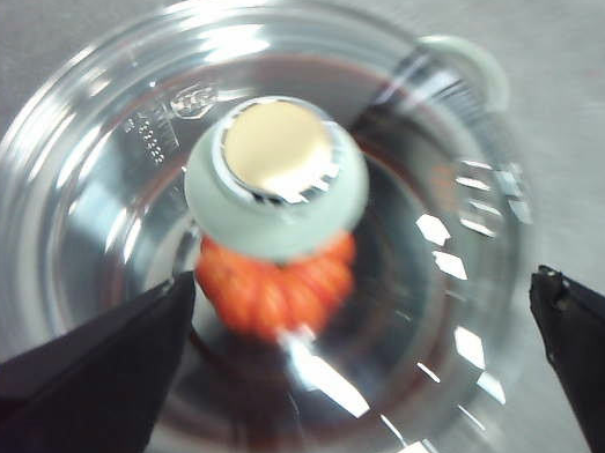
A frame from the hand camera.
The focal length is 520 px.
lateral delta fingertips to the lid at (102,190)
129 millimeters to the left

The knob at (278,190), left or right of the fingertips, and how much?
31 millimeters to the left

Would a move to the left bring the gripper in line with the orange pumpkin at (271,291)? Reply YES or NO.
YES

How far ahead of your fingertips is the lid at (102,190), counting only the way the gripper faces?
126 millimeters

How much further along its pointing direction must the tool tip go to reach the level of the orange pumpkin at (271,291)?
112 millimeters

